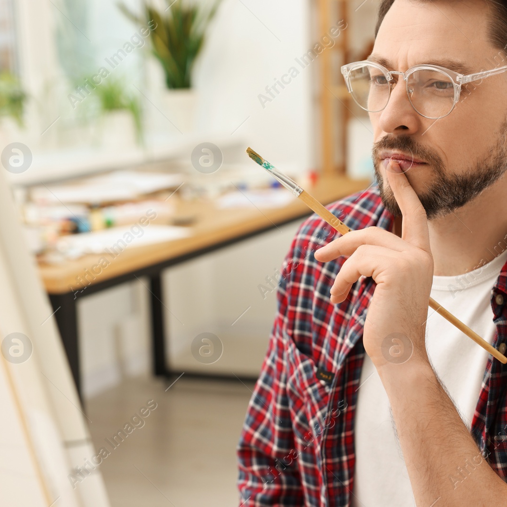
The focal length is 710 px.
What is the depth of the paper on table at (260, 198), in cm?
297.5
